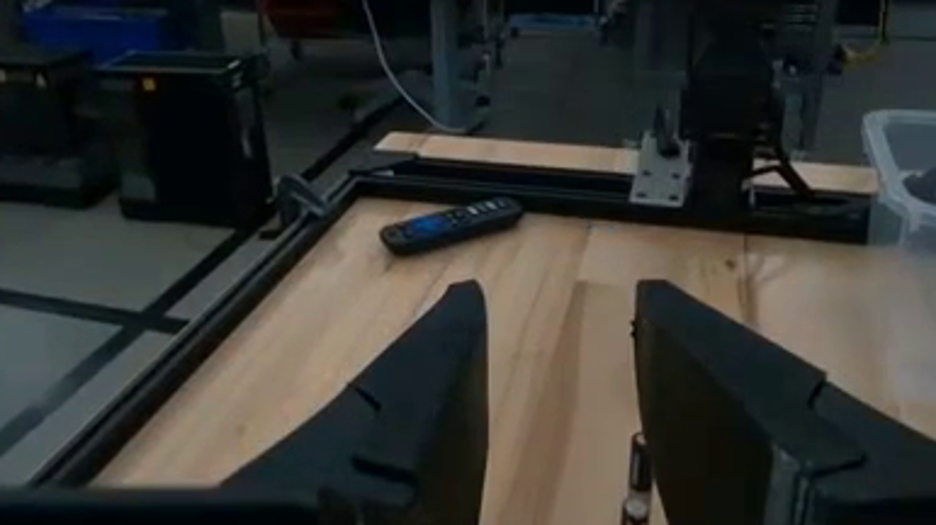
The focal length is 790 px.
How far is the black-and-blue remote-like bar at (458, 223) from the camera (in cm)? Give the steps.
Physical size ~ 14.0 cm
Endpoints: (382, 244), (521, 207)
Size in the image = sqrt((521 - 382)**2 + (244 - 207)**2) = 144 px
Depth = focal length * physical size / size in the image = 790 * 14.0 / 144 = 76.8 cm
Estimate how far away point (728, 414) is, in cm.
7.2
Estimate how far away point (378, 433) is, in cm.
6.5
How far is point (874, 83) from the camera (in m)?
3.383
